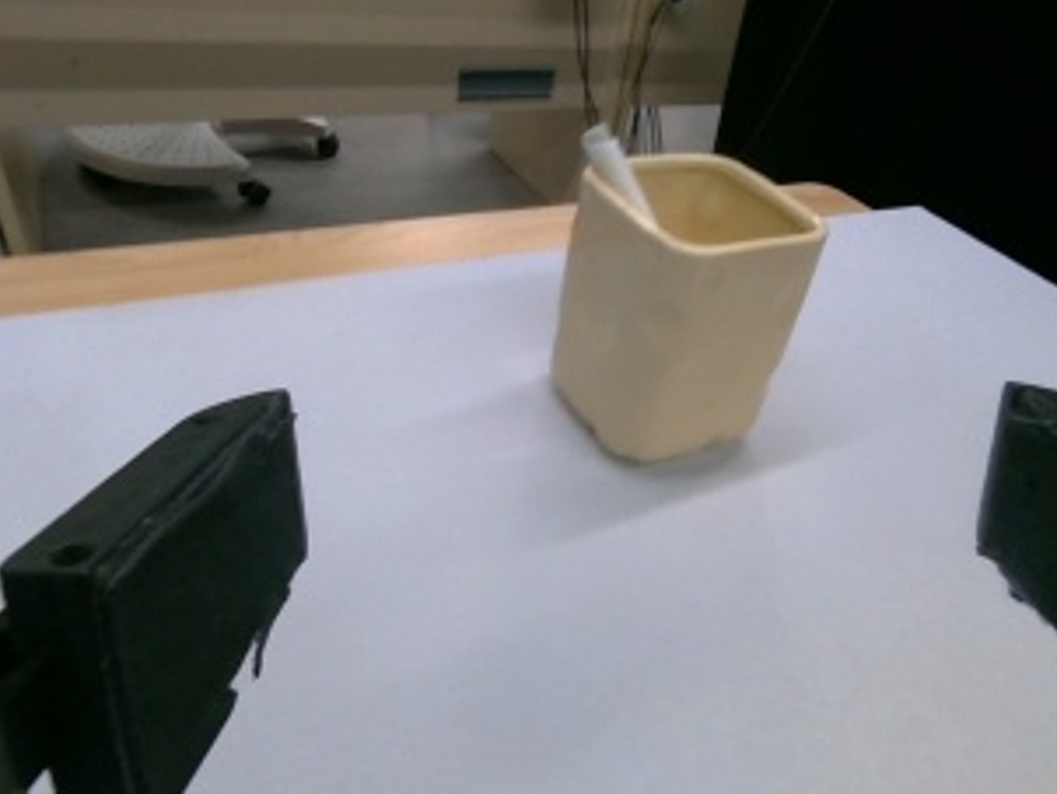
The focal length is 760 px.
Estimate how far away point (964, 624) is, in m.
0.29
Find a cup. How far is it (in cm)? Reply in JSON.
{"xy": [687, 313], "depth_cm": 27.7}
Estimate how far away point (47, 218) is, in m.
1.56
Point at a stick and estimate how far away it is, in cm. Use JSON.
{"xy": [614, 169], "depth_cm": 30.2}
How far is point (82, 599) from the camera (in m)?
0.06
